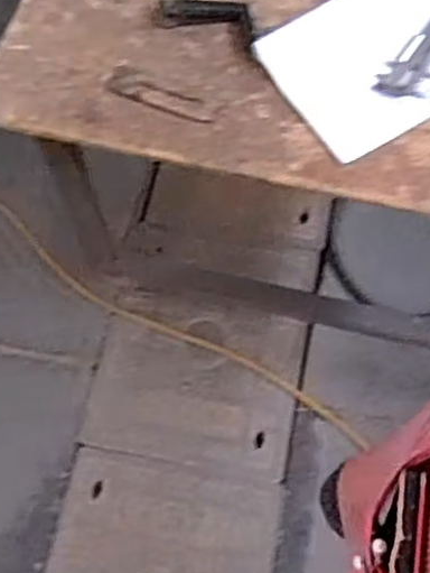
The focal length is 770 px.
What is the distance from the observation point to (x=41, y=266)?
64.07 inches

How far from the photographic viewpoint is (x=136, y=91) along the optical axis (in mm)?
1020

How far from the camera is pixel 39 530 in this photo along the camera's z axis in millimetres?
1433

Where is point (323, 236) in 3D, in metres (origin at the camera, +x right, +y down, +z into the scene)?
(0.231, -0.108, 1.639)

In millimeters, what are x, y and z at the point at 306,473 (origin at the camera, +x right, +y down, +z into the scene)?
(169, 345, 1429)

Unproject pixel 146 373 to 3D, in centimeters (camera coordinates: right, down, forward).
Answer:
(-13.5, 17.1, 151.7)

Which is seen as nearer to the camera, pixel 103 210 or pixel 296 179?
pixel 296 179

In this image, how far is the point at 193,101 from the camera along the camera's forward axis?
3.327 feet

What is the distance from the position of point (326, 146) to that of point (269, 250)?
2.228 feet

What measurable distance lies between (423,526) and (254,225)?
1168mm

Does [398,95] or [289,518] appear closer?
[398,95]

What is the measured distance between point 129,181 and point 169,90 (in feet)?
2.146

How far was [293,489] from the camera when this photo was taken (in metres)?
1.419

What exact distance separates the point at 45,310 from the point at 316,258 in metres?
0.574

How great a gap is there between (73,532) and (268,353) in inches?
19.20

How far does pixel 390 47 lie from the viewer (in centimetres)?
102.7

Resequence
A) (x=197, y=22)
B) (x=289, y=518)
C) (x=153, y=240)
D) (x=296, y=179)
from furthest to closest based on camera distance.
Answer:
(x=153, y=240)
(x=289, y=518)
(x=197, y=22)
(x=296, y=179)

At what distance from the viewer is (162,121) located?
3.276 feet

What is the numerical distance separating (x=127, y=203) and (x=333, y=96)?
29.07 inches

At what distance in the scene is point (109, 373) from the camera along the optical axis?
1.527 m

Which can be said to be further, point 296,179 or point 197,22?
point 197,22

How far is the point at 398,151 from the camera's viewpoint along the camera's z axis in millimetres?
966

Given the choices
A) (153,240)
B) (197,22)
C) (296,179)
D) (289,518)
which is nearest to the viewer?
(296,179)
